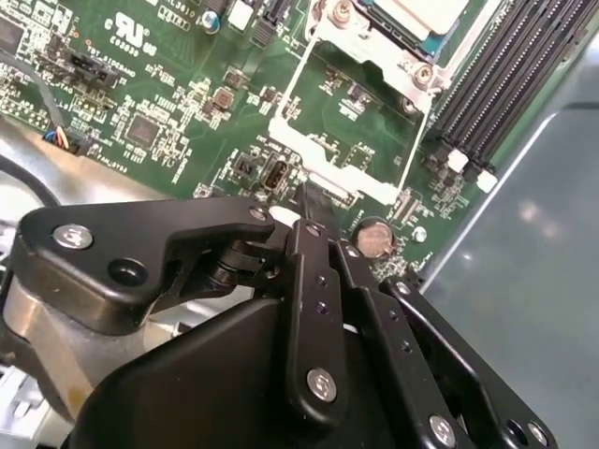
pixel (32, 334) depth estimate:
6.5 centimetres.
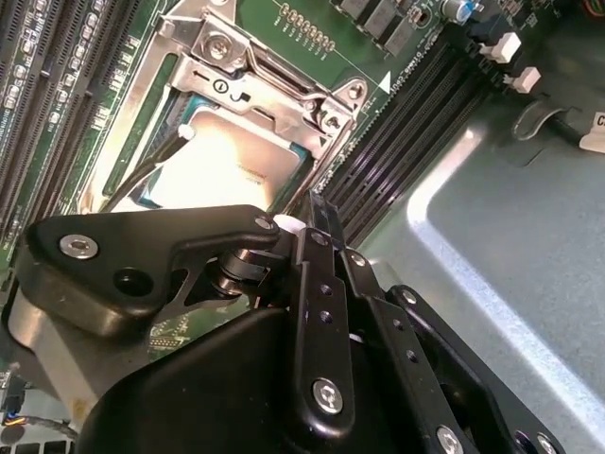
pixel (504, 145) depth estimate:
15.8 centimetres.
